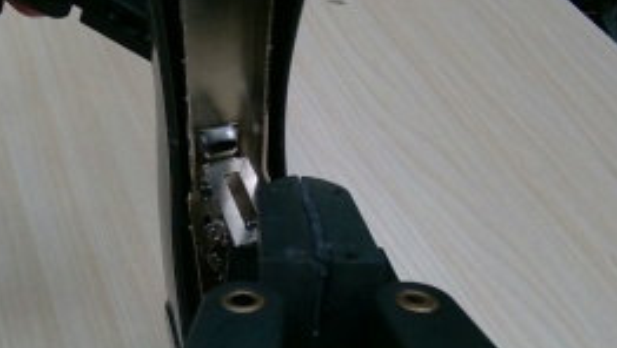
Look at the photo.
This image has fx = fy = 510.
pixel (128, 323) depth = 26 cm
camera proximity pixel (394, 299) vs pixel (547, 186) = pixel (394, 299)
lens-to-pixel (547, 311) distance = 31 cm
